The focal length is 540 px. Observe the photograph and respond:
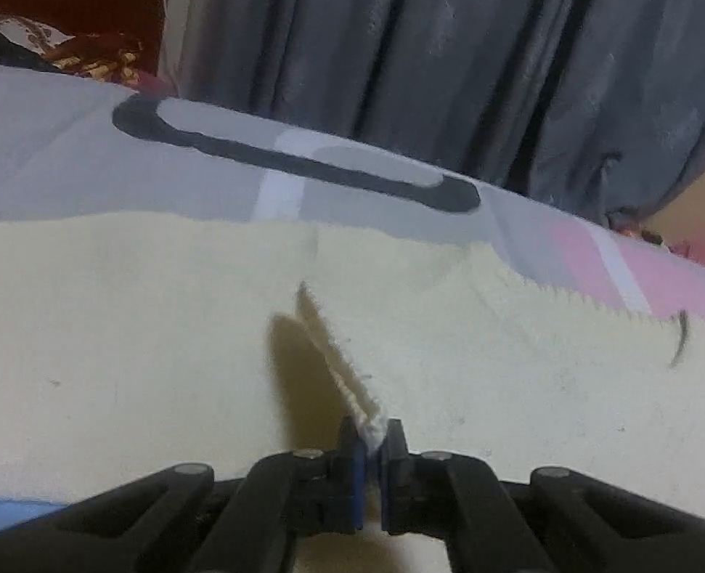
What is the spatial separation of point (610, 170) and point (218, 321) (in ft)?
3.699

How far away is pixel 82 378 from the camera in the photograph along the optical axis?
16.6 cm

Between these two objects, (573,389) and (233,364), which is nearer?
(233,364)

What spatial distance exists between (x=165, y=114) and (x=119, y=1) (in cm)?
95.9

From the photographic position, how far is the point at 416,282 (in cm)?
25.6

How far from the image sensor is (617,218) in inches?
45.31

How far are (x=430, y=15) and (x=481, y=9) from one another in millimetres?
114

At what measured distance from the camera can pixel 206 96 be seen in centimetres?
114.5

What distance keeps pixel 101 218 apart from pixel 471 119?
1087mm

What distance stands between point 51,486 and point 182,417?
1.95 inches

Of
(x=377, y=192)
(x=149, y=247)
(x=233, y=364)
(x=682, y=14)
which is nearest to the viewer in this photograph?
(x=233, y=364)

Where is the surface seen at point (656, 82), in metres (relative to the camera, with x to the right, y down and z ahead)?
(0.664, -0.457, 0.997)

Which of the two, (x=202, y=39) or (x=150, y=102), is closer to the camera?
(x=150, y=102)

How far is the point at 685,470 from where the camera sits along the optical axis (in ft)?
0.663

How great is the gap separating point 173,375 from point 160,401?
12mm

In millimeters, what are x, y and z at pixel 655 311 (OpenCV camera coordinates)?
(196, 15, 312)

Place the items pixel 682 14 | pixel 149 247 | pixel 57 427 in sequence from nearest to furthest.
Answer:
1. pixel 57 427
2. pixel 149 247
3. pixel 682 14

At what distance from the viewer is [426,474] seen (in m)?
0.107

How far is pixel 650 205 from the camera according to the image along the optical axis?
1.124m

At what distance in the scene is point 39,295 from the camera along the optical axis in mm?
185

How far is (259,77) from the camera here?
1.108m

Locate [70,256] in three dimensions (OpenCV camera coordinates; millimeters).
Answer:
(-118, -13, 205)

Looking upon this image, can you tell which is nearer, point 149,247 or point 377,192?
point 149,247
